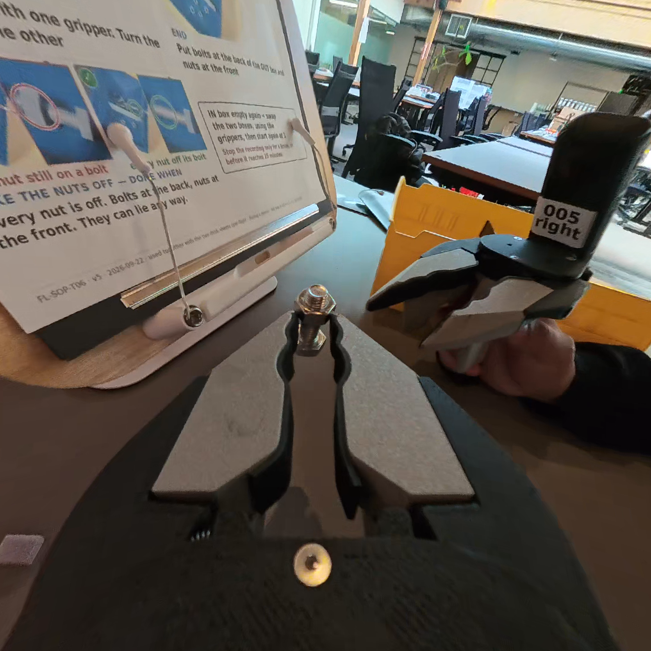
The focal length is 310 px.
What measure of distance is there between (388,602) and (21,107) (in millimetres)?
193

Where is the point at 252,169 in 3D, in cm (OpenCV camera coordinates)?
(-5.4, -11.3, 23.6)

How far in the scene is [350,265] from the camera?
0.46m

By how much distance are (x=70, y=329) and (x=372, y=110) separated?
7.519 feet

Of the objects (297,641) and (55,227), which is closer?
(297,641)

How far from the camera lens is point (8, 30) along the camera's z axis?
0.395ft

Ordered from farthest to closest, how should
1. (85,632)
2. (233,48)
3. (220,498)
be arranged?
(233,48) → (220,498) → (85,632)

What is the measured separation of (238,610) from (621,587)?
0.28 metres

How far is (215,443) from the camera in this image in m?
0.07

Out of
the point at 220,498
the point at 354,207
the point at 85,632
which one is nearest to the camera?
the point at 85,632

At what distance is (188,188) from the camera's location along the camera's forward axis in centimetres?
18.7

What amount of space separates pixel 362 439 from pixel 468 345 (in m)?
0.15

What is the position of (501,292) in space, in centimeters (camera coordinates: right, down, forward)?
(10.8, -1.9, 20.0)

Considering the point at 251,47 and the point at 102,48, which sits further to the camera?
the point at 251,47

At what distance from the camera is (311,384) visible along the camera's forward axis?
10.50 inches

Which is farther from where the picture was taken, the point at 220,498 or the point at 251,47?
the point at 251,47

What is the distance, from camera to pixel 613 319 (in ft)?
1.06

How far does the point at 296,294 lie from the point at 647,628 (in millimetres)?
362

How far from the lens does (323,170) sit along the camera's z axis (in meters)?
0.34

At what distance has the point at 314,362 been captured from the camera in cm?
28.7

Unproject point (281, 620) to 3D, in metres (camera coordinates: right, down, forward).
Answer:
(-0.006, 0.041, 0.041)

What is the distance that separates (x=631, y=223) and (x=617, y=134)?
6618 mm

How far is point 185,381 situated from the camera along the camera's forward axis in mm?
240
